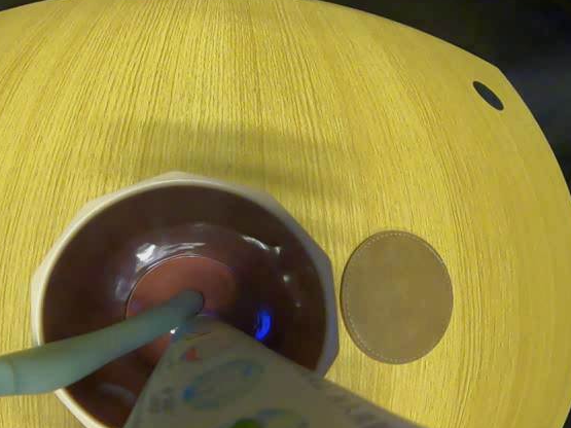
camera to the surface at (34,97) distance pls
Relative to the camera, the surface at (34,97) sits at a depth of 0.197 metres.
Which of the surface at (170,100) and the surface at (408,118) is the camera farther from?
In terms of distance to the camera, between the surface at (170,100) and the surface at (408,118) the larger belongs to the surface at (408,118).
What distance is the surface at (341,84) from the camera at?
The surface at (341,84) lies at roughly 0.281 metres from the camera.
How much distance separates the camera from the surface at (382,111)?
The surface at (382,111) lies at roughly 0.282 metres from the camera.
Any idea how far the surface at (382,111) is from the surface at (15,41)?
The vector from the surface at (382,111) to the surface at (15,41) has a length of 0.363 metres.
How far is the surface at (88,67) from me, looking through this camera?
The picture puts the surface at (88,67) at a depth of 0.219 metres.
